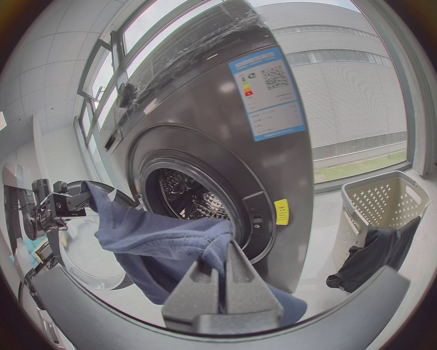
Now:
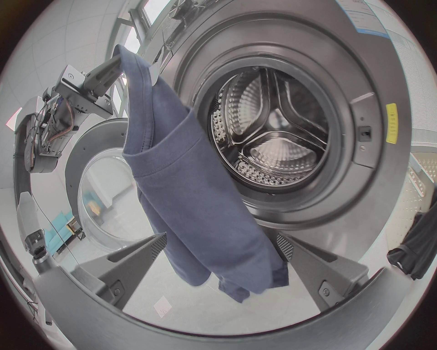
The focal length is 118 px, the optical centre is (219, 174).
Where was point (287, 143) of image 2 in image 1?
hidden
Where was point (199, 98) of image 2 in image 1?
[145, 177]
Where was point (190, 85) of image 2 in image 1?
[138, 164]
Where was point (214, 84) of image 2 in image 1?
[154, 171]
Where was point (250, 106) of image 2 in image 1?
hidden
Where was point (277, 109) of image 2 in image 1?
hidden
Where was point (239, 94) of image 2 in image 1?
hidden
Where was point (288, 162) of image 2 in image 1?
hidden
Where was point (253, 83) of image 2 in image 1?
hidden
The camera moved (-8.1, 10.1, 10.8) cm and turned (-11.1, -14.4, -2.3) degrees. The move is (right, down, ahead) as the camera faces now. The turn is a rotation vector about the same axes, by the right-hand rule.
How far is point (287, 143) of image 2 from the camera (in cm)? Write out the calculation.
Same point in image 1: hidden, so can't triangulate
Depth ≈ 42.8 cm
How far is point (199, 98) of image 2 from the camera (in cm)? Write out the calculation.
Same point in image 1: (145, 177)
Lens distortion: too large to triangulate
Depth ≈ 22.0 cm
